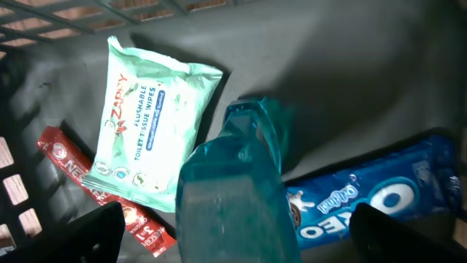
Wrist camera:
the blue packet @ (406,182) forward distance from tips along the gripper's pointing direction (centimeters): 6.6
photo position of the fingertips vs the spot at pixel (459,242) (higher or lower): higher
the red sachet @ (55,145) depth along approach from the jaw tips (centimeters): 11.0
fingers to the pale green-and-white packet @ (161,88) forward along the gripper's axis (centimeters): 9.3
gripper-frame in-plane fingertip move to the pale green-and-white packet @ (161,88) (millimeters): 52 left, 26 up
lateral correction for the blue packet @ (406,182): right
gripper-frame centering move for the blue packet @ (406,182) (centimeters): 12.4 right, 3.5 down
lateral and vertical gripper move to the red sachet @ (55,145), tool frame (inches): 6.3 left, 1.2 down
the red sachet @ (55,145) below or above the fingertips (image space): above
